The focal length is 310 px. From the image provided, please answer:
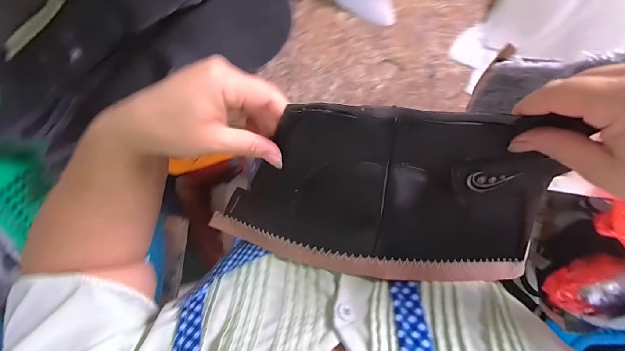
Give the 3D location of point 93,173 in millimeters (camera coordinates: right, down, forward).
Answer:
(-170, -2, 240)

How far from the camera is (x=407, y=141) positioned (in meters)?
0.214

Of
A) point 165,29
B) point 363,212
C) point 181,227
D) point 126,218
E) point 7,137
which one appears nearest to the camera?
point 363,212

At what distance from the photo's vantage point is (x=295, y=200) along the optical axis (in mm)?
250

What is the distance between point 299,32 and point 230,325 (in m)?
0.362

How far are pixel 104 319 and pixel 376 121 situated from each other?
25.1 cm

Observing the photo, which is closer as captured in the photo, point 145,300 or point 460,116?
point 460,116

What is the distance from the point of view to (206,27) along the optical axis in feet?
1.324

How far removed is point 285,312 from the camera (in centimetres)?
23.0

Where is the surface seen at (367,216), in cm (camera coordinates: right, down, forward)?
(4.1, 3.0, 23.1)

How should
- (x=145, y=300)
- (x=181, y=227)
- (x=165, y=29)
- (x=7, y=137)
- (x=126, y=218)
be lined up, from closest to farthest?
(x=126, y=218)
(x=145, y=300)
(x=165, y=29)
(x=7, y=137)
(x=181, y=227)

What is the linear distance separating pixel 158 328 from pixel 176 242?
0.633 m

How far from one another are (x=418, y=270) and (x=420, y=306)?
0.027m

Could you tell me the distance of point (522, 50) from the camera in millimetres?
372

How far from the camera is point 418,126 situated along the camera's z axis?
21.0 centimetres

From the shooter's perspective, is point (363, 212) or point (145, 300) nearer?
point (363, 212)

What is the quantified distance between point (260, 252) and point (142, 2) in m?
0.311

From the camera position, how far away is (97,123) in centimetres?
22.7

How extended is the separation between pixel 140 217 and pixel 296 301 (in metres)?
0.164

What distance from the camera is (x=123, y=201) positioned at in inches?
9.90

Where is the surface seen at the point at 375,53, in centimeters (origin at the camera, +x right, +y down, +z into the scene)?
(8.3, -16.0, 40.8)

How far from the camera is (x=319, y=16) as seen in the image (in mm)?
414

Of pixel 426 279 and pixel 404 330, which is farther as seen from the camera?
pixel 426 279
